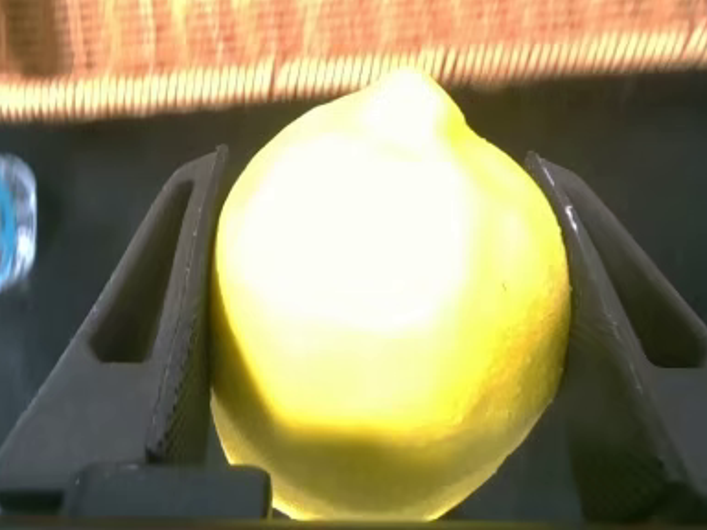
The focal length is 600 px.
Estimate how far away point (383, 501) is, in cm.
9.8
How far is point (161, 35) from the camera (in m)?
0.256
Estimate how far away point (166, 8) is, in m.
0.254
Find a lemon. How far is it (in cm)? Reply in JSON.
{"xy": [393, 293], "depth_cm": 8.7}
